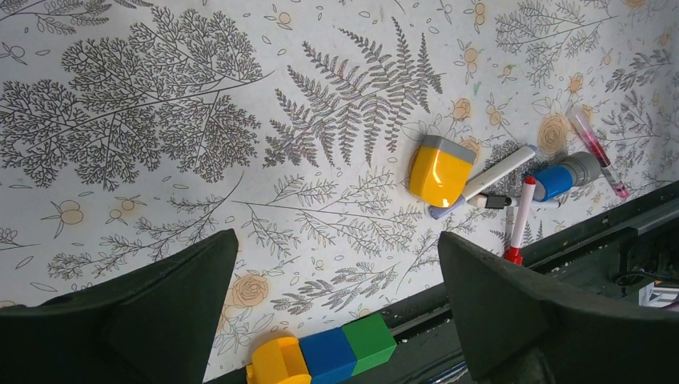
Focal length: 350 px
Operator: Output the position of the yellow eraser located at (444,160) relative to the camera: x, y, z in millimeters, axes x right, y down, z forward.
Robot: (81, -28, 269)
